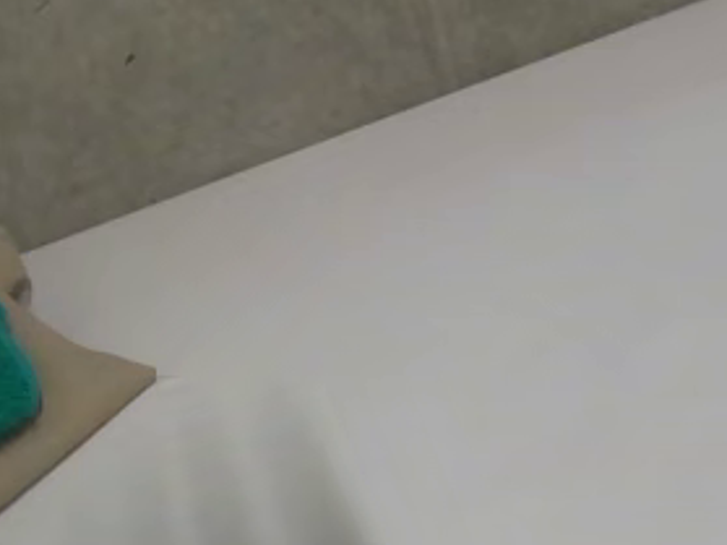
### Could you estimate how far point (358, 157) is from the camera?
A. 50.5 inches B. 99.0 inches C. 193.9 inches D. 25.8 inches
D. 25.8 inches

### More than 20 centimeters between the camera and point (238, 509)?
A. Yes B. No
A. Yes

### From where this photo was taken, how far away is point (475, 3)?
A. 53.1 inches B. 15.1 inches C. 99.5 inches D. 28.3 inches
D. 28.3 inches

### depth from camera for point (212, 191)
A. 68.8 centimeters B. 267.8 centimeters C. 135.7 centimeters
A. 68.8 centimeters

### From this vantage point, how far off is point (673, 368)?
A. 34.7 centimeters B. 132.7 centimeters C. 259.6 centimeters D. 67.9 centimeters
A. 34.7 centimeters

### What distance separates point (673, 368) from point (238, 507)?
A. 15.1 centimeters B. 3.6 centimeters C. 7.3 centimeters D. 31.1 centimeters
A. 15.1 centimeters

